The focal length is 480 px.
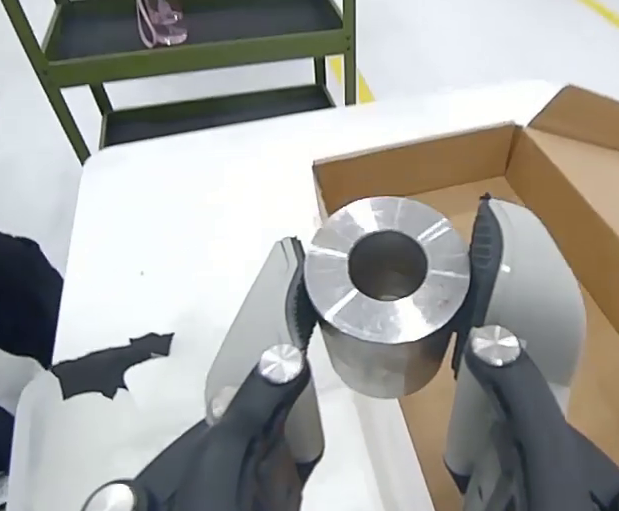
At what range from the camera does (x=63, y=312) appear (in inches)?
17.62

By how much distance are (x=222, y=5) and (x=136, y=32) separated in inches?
8.82

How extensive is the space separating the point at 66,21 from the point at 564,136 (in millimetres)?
1174

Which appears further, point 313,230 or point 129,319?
point 313,230

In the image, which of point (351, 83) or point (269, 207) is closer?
point (269, 207)

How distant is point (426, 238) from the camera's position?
0.11 m

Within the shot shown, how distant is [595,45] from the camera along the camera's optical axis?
5.635 ft

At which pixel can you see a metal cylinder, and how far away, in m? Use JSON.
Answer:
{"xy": [381, 310], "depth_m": 0.105}

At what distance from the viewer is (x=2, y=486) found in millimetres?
609

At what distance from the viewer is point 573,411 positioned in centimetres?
31.9

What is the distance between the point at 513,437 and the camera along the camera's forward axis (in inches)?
2.80

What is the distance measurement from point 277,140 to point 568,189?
32.9cm

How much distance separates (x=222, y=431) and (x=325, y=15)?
4.025ft

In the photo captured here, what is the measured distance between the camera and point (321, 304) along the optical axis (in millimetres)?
108

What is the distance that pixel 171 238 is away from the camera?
490 millimetres

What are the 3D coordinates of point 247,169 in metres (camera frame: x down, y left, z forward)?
(-0.095, 0.068, 0.541)

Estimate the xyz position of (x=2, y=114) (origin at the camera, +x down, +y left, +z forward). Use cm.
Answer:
(-45.6, 98.2, 169.2)
